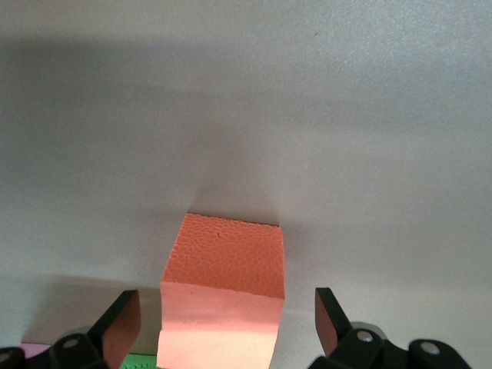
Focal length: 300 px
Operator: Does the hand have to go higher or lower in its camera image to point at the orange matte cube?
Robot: up
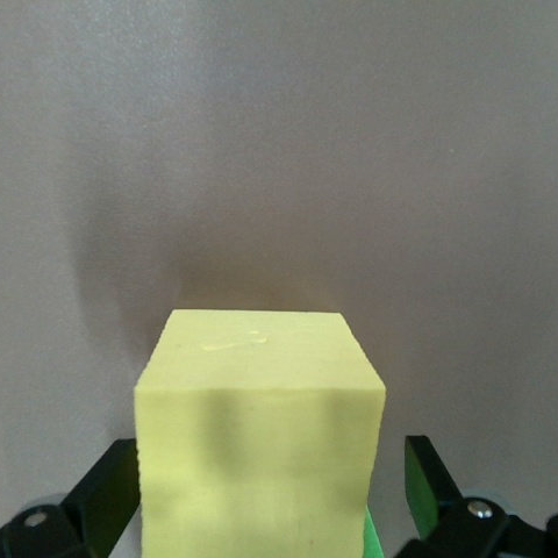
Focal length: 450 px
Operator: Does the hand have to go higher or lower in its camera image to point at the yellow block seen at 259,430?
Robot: up
